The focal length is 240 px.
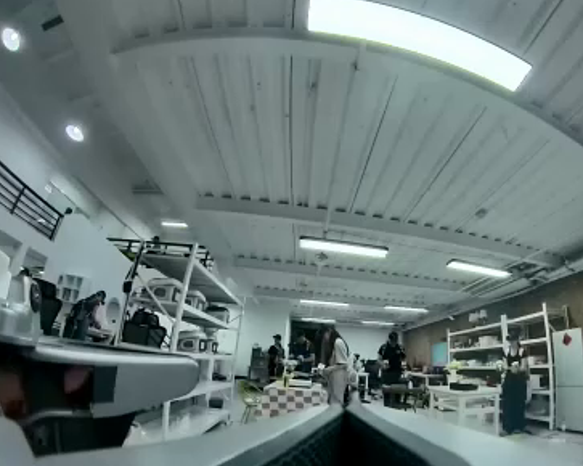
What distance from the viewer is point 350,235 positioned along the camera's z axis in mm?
3610

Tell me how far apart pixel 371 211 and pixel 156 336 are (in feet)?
10.09

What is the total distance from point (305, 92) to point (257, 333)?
5.05 metres

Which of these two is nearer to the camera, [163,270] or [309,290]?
[163,270]

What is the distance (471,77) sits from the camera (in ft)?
4.03

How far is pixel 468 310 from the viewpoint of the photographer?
4.28 metres

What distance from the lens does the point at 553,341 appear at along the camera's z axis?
78.91 inches

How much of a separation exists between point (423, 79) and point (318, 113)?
863 millimetres

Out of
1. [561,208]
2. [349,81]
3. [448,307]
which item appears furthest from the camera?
[448,307]

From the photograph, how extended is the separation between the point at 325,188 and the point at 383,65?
5.098ft

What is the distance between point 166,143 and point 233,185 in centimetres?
87.8

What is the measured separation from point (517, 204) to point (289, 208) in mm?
2862

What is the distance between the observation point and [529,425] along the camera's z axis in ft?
5.99

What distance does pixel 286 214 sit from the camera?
308.9 centimetres

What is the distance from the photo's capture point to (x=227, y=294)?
3.32 metres

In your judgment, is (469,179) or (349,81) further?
(469,179)

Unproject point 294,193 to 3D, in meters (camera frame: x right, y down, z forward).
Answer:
(0.032, -0.472, 2.948)

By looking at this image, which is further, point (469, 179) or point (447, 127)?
point (469, 179)

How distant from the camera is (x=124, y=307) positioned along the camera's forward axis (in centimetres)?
209.6

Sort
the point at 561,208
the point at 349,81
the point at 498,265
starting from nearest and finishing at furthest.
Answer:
the point at 349,81, the point at 561,208, the point at 498,265

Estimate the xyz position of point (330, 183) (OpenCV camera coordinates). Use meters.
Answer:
(0.414, -0.551, 2.686)

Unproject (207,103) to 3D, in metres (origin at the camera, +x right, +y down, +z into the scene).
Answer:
(-0.737, -1.117, 2.050)

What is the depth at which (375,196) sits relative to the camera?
8.933ft
